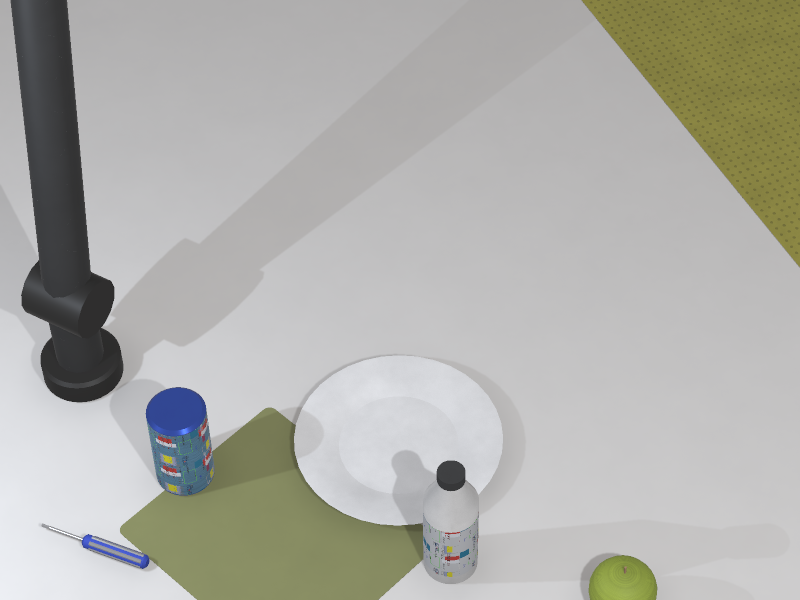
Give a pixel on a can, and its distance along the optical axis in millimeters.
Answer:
[180, 441], 2349 millimeters

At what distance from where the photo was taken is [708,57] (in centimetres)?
396.8

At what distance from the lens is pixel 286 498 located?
242.9 centimetres

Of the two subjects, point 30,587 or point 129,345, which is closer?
point 30,587

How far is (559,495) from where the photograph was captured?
2.427m

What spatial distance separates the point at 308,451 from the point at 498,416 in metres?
0.221

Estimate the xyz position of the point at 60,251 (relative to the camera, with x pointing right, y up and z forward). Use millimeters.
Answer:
(-368, 53, 2351)

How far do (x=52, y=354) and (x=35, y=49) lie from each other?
0.483 m

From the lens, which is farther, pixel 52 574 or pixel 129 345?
pixel 129 345

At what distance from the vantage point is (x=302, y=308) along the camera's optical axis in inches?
102.51

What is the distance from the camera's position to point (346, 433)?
2.480 m

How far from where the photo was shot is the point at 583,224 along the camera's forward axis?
268.3cm

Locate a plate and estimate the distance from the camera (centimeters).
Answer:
(394, 436), 247.6 centimeters

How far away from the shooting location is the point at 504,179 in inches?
107.58

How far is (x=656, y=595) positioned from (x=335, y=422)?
430mm

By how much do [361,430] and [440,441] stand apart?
0.301 feet

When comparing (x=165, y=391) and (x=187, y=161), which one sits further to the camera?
(x=187, y=161)

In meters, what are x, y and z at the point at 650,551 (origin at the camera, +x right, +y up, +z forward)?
(0.275, -0.276, 2.378)

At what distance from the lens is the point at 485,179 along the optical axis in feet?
8.966
